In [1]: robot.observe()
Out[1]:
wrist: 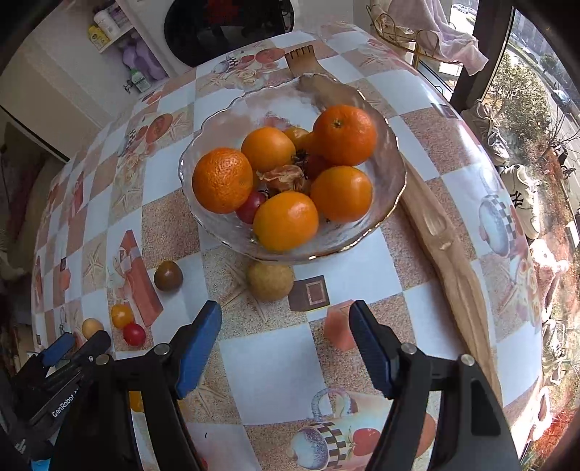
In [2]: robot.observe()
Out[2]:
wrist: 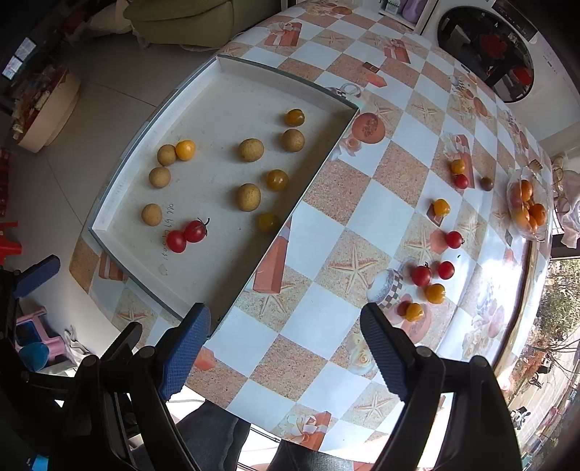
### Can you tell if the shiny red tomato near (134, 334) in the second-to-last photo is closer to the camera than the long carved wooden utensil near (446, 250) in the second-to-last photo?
No

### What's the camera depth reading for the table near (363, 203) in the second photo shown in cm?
23.2 centimetres

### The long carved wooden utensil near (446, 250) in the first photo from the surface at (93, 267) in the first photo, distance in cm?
33.1 centimetres

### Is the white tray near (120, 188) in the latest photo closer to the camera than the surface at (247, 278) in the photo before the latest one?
No

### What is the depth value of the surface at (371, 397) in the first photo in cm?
11.1 centimetres

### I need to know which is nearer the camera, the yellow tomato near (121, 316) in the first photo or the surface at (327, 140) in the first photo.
The surface at (327, 140) in the first photo

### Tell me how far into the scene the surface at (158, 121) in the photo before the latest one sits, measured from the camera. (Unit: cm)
22.3 centimetres

